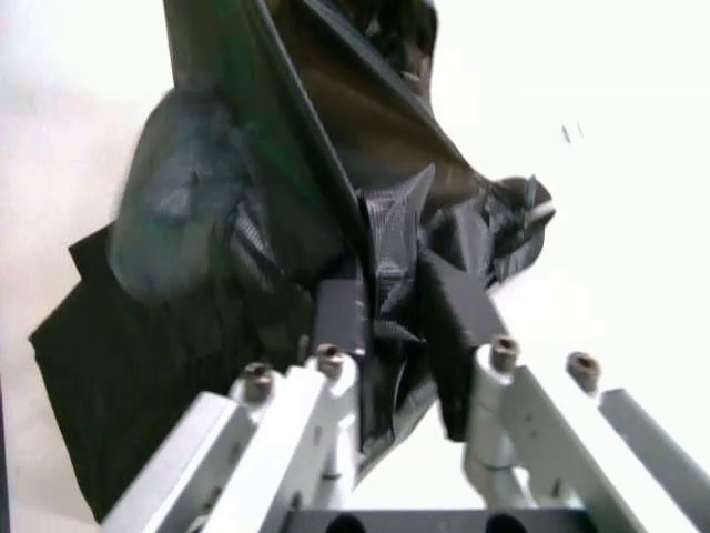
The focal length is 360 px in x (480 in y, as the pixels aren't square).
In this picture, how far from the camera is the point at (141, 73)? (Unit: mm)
about 417 mm

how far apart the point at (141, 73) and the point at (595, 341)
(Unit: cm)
about 51.5 cm

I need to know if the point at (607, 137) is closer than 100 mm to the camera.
no

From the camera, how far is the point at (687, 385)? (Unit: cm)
about 28.3 cm

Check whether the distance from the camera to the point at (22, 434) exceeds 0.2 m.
yes

